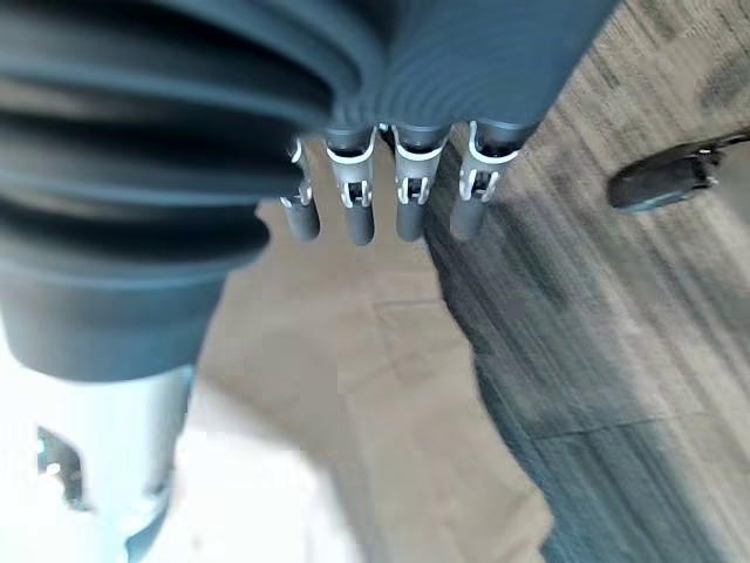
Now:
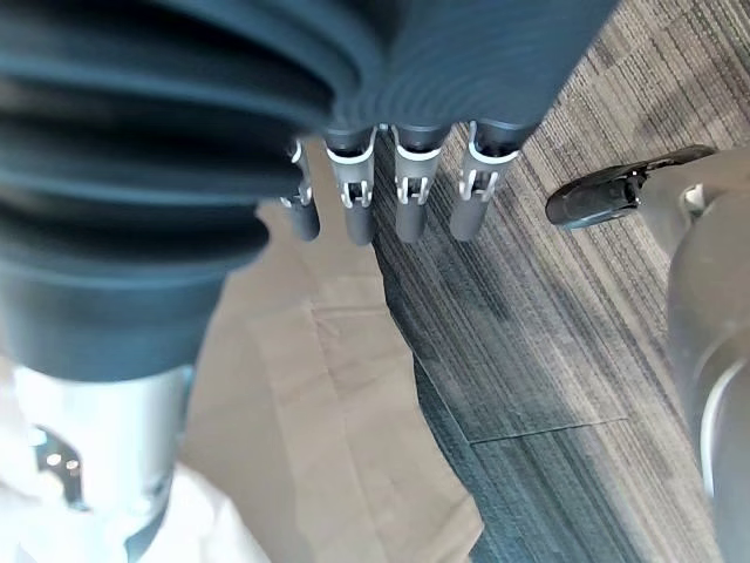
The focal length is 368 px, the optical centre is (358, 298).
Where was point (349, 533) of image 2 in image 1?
[418, 519]
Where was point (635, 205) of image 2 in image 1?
[706, 185]
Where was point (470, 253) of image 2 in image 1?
[523, 243]
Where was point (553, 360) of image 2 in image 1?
[619, 352]
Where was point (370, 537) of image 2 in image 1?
[438, 525]
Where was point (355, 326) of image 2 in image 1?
[412, 319]
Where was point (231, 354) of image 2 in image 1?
[299, 347]
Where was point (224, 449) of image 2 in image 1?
[297, 436]
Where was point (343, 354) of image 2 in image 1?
[403, 347]
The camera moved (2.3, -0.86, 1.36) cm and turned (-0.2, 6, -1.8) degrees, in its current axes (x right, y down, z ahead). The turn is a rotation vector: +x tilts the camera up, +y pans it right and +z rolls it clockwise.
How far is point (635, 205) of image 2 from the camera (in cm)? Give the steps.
In image 1: (706, 185)
Lens distortion: small
With the camera's turn undone = (706, 185) rotated by (0.2, -6, 1.8) degrees = (643, 203)
Disparity in x = 643 - 635 = 8 px, too small to triangulate
Estimated depth ≈ 47.5 cm
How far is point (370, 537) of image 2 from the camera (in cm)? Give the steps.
In image 1: (438, 525)
Lens distortion: small
With the camera's turn undone = (438, 525) rotated by (0.2, -6, 1.8) degrees = (391, 521)
Disparity in x = 391 - 370 = 21 px
Pixels from centre = 391 - 358 = 33 px
Depth = (focal length · move right - pixels from centre · move ahead) / disparity = (368 · 2.3 - 33 · 1.36) / 21 = (846.4 - 44.88) / 21 = 801.52 / 21 = 38.2 cm
